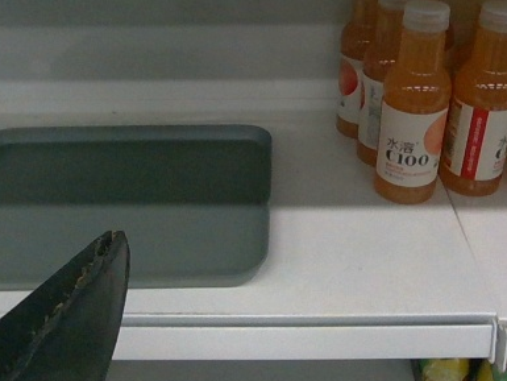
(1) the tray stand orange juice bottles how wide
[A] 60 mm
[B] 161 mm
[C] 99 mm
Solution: [A] 60 mm
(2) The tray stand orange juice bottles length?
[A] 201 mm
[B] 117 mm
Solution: [A] 201 mm
